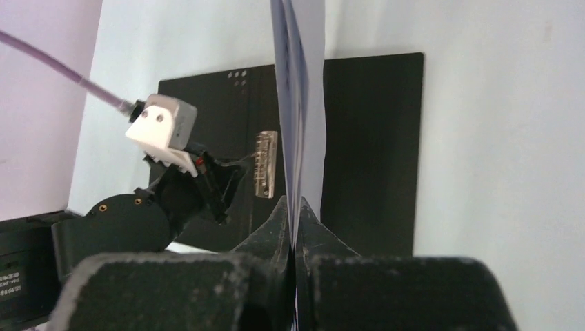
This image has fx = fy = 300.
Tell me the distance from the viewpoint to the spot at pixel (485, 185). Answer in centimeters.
About 34.2 centimetres.
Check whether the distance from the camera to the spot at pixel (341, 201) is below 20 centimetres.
No.
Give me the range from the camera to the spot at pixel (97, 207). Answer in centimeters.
About 21.6 centimetres.
